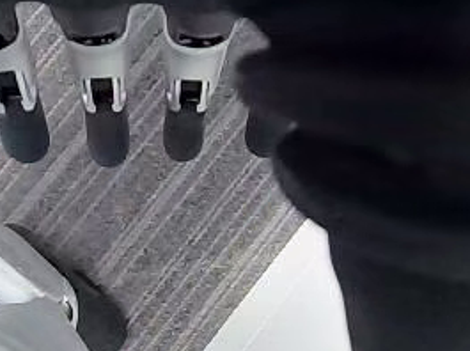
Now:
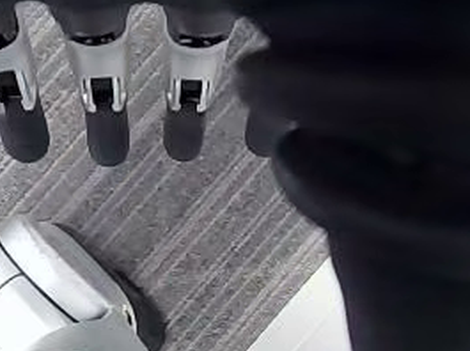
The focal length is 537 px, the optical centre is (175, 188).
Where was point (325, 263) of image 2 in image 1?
[284, 254]
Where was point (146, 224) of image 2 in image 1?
[102, 221]
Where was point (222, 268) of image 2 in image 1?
[181, 262]
